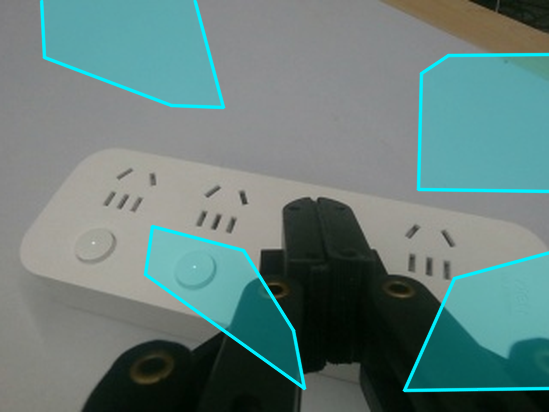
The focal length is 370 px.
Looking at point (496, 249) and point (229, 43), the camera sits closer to point (496, 249).
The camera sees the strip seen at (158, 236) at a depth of 14.7 centimeters.
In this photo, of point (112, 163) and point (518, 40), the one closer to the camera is point (112, 163).
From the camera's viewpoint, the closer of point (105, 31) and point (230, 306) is point (230, 306).
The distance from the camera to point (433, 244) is 14.4 centimeters.
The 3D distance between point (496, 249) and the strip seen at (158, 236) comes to 13.1 centimeters.
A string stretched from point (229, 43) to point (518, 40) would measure 24.4 centimeters.
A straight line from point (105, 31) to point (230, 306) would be 27.2 centimeters long.
